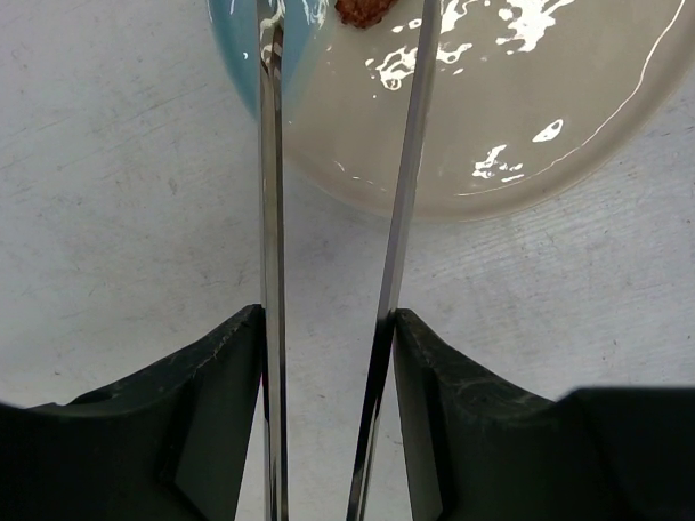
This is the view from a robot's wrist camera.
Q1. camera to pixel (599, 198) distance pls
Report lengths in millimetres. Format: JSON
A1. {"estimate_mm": 214}

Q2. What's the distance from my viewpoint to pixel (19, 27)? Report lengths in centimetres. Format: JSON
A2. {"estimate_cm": 23.0}

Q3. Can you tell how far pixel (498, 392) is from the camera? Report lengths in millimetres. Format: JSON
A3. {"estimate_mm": 77}

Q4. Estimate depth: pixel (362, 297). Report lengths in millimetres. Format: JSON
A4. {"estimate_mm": 251}

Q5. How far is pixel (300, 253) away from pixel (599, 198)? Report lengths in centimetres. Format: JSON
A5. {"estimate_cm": 15.2}

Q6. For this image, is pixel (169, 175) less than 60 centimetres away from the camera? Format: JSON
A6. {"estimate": true}

